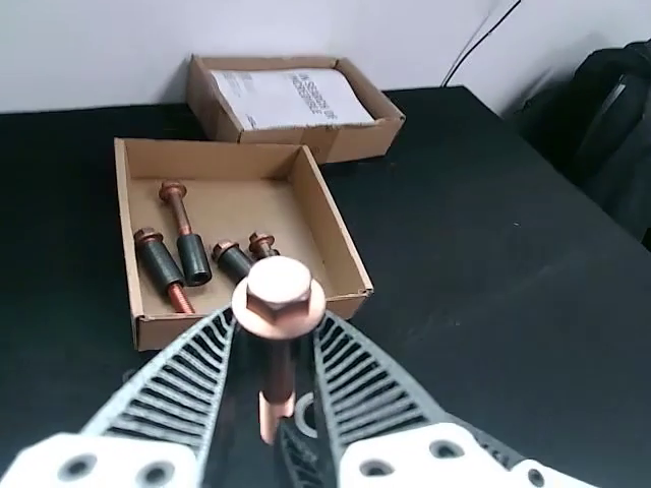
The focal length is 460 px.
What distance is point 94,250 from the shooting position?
0.320 meters

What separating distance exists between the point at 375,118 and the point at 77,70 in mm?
283

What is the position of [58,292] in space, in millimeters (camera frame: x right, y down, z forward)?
(-162, 35, 292)

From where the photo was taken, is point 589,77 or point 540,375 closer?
point 540,375

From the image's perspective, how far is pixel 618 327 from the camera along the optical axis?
17.72 inches

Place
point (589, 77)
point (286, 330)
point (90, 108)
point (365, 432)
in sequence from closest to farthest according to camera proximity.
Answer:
1. point (365, 432)
2. point (286, 330)
3. point (90, 108)
4. point (589, 77)

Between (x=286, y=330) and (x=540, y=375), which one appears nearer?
(x=286, y=330)

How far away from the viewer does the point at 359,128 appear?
45.7cm

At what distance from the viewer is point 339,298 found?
316mm

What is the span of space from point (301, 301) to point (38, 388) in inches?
8.68

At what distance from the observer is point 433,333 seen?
368 millimetres

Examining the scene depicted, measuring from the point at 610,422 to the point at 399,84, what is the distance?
1.456 ft

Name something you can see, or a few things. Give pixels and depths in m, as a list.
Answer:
- bolt [278,294]: 0.106 m
- printed white sheet [284,96]: 0.443 m

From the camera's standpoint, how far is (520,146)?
639mm

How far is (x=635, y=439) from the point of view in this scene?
0.365 m

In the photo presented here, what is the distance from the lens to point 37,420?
24.3 centimetres

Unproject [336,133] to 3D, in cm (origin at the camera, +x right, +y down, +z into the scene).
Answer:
(1.9, -9.9, 44.2)

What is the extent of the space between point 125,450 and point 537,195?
0.584 m
